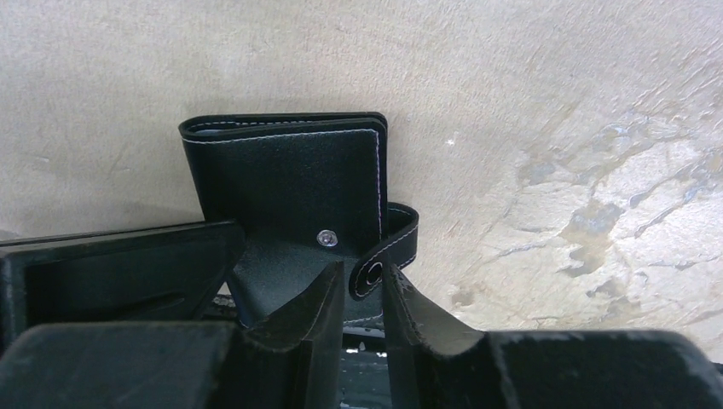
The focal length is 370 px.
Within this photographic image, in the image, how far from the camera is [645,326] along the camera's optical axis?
228 mm

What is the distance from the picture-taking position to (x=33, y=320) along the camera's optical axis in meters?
0.089

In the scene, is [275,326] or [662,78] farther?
[662,78]

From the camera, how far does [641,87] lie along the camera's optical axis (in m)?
0.143

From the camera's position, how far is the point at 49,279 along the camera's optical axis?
3.61 inches

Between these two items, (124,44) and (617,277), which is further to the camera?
(617,277)

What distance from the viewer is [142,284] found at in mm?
115

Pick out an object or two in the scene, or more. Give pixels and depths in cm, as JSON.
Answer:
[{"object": "holder", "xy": [290, 179], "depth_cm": 14.1}]

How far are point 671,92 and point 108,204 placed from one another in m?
0.238

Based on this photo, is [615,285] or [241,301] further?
[615,285]

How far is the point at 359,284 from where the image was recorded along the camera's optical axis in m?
0.149

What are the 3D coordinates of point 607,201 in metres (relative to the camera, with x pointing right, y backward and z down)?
(0.113, -0.173, -0.004)

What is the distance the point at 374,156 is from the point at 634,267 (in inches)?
6.42

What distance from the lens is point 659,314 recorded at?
0.728ft

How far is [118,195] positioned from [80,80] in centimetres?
4.8

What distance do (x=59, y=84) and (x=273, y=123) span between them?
0.251ft

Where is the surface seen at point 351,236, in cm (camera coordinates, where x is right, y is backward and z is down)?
(-0.7, -15.4, 1.1)

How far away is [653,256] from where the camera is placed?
0.637ft
